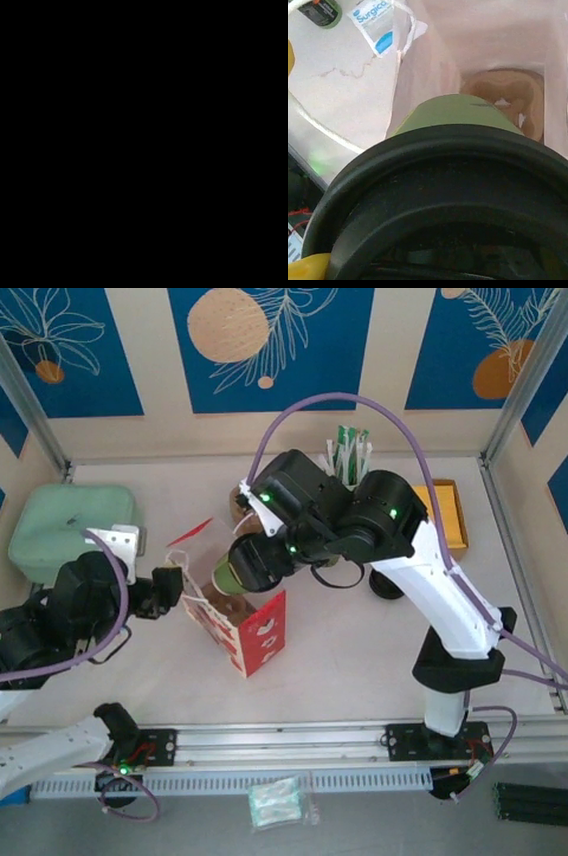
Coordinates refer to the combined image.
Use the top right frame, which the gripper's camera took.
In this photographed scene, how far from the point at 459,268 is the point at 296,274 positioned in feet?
0.126

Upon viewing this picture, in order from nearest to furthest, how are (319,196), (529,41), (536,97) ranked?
(529,41) → (536,97) → (319,196)

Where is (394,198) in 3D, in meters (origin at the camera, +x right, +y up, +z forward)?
(-0.007, -0.013, 0.075)

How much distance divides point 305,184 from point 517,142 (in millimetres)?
486

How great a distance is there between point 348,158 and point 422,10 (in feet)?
0.972

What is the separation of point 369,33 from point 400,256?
1.697 feet

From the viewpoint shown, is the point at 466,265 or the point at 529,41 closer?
the point at 466,265

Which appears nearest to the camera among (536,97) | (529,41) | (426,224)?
(426,224)

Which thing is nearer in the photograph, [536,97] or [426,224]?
[426,224]

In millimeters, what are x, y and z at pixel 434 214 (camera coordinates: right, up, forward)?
(1, -15, 69)

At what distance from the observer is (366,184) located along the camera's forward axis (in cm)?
8.5

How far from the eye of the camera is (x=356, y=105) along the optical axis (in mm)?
536

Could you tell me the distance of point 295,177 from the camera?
1.647 ft

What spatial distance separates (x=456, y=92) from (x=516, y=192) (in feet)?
1.198

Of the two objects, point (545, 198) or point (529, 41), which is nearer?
point (545, 198)

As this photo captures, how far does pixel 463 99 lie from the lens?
0.163 metres

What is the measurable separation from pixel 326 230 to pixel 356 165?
0.069 ft

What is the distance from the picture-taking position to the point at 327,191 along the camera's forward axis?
88 millimetres

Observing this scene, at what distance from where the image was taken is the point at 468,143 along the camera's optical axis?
7.8 cm

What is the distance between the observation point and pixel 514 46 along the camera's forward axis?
37.2 cm

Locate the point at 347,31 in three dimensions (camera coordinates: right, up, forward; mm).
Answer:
(-127, 173, 565)

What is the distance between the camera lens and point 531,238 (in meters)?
0.070

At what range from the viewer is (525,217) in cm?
6.8
